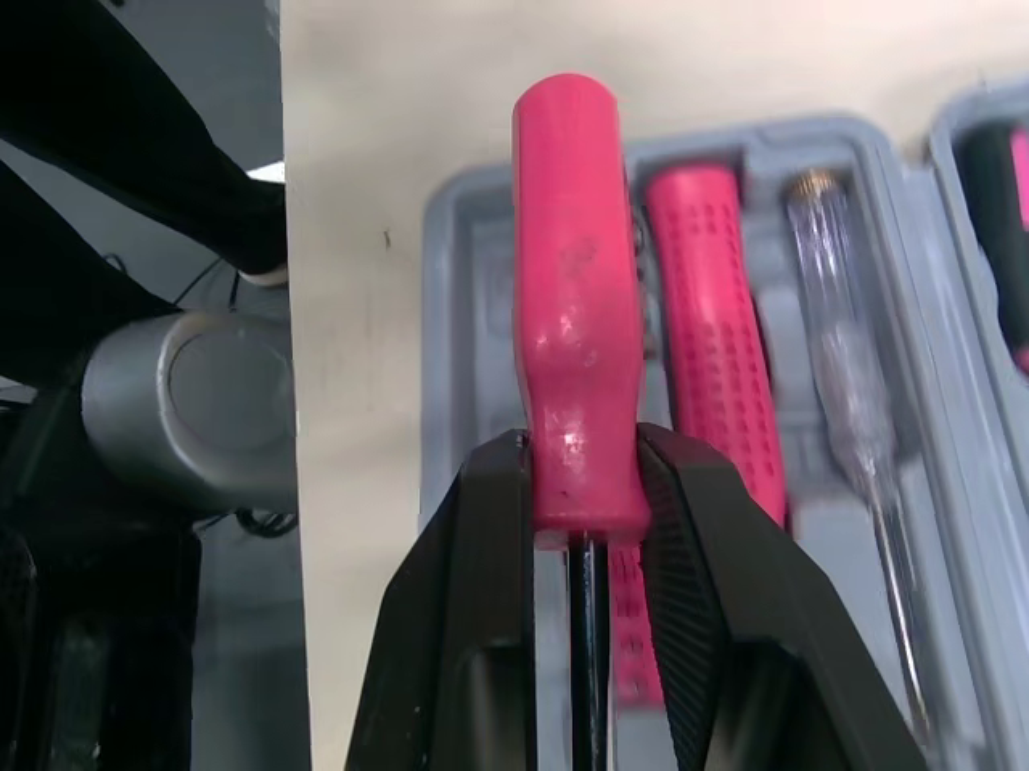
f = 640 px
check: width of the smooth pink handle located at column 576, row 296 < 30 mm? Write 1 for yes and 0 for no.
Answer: 1
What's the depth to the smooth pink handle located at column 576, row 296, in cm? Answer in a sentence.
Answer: The smooth pink handle located at column 576, row 296 has a depth from the camera of 9.7 cm.
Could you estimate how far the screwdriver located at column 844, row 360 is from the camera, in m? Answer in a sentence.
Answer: From where the picture was taken, the screwdriver located at column 844, row 360 is about 0.159 m away.
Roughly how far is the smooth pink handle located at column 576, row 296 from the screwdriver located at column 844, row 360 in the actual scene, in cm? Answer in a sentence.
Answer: The smooth pink handle located at column 576, row 296 and the screwdriver located at column 844, row 360 are 9.7 cm apart.
